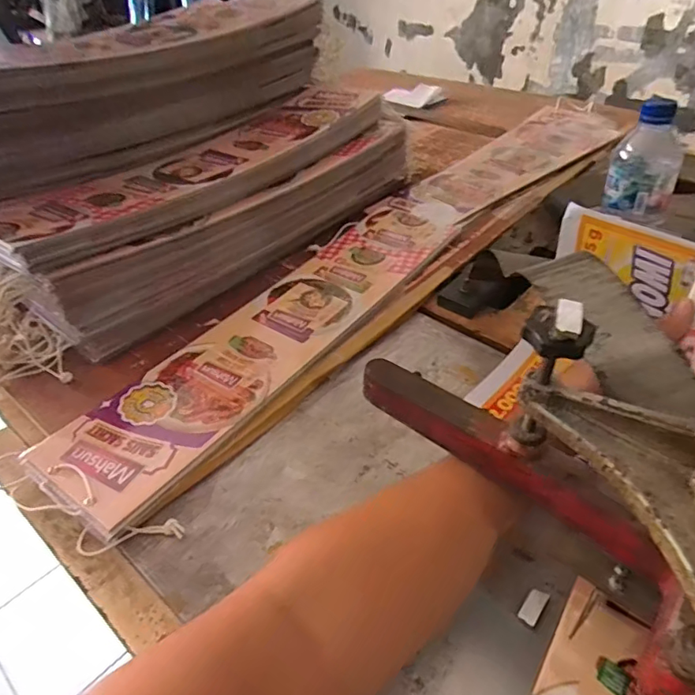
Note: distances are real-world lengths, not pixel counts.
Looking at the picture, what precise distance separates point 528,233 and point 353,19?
66.40 inches

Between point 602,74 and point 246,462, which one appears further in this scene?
point 602,74

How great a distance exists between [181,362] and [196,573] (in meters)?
0.229

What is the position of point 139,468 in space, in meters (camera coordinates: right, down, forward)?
(-0.177, 0.103, 0.460)

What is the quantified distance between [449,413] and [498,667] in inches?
6.66

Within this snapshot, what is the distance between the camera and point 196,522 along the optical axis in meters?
0.439

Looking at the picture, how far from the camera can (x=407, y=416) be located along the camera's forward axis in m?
0.399

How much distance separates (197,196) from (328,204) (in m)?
0.203

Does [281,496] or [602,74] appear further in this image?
[602,74]

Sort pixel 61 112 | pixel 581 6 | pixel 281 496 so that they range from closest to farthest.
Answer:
pixel 281 496 → pixel 61 112 → pixel 581 6

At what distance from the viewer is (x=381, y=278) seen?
0.672 m

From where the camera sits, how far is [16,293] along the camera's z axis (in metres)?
0.547

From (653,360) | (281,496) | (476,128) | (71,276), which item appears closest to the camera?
(653,360)

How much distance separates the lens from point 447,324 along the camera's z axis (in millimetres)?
643

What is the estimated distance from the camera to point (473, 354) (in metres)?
0.600

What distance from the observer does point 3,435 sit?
1.734ft

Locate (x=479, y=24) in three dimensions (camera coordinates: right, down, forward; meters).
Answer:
(0.414, -1.013, 1.671)

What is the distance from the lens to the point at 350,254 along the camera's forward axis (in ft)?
2.357

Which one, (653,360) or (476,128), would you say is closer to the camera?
(653,360)

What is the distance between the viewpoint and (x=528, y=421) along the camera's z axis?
337 millimetres

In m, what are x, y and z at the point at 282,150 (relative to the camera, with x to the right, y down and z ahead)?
(-0.088, -0.265, 0.718)

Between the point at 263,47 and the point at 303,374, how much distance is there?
20.63 inches

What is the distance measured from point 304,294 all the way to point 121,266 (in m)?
0.206
